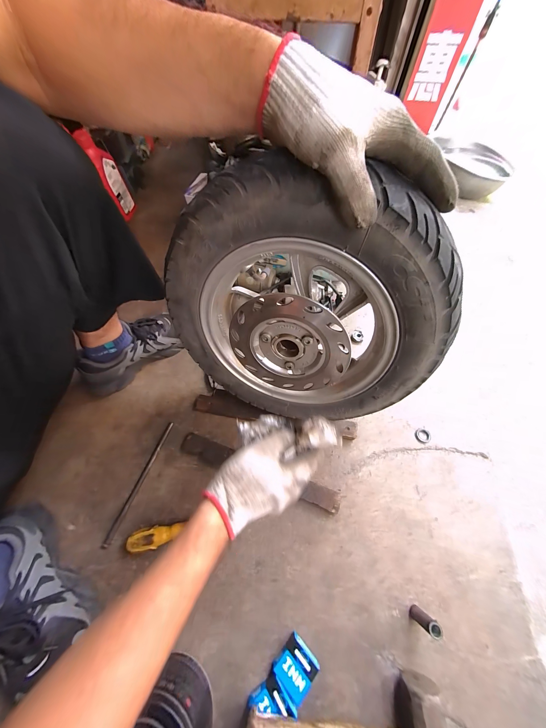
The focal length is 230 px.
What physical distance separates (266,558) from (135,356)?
0.471m

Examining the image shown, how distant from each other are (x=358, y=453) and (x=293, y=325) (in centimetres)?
32.6

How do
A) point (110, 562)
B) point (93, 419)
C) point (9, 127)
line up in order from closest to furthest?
point (9, 127) < point (110, 562) < point (93, 419)

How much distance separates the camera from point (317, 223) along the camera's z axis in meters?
0.215

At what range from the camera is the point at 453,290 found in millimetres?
225

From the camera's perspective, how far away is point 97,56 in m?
0.181

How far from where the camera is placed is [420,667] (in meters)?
0.339

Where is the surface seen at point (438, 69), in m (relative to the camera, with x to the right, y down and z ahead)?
(0.560, -0.998, 0.786)

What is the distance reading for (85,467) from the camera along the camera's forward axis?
1.566 ft

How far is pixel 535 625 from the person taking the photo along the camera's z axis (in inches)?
14.30

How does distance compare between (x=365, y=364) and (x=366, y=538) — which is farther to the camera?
(x=366, y=538)

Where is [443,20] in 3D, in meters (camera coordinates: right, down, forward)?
(0.535, -1.078, 0.728)

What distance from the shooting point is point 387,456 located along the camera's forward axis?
471 millimetres

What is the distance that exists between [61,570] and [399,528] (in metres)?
0.582

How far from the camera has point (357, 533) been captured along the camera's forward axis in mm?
413

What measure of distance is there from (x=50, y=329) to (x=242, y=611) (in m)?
0.498

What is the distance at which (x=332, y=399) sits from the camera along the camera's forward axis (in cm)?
39.0

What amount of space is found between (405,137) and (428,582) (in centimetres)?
58.9

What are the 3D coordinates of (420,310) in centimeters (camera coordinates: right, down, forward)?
(15.2, -5.6, 24.0)

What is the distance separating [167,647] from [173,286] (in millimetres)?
353

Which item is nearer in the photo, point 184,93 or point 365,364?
point 184,93

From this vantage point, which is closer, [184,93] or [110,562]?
[184,93]

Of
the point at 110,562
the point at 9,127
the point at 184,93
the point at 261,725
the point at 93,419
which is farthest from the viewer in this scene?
the point at 93,419
